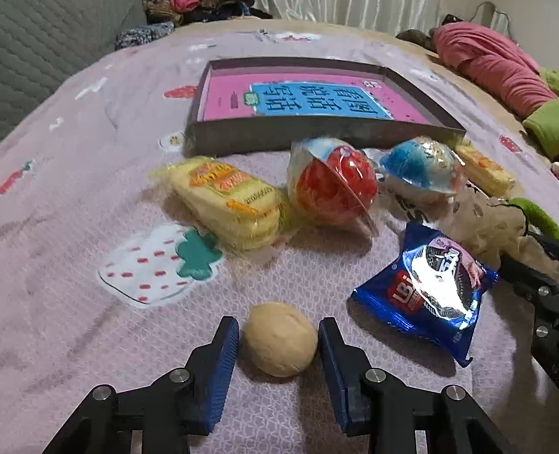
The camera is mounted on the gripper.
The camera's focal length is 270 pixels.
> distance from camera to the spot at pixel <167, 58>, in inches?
approximately 18 inches
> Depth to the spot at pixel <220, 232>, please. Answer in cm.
approximately 15 centimetres
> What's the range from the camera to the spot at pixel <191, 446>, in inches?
approximately 3 inches
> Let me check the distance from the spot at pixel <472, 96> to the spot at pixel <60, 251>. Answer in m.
approximately 0.82 metres
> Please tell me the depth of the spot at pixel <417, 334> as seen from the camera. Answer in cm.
approximately 11 centimetres
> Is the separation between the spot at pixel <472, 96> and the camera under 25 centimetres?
no
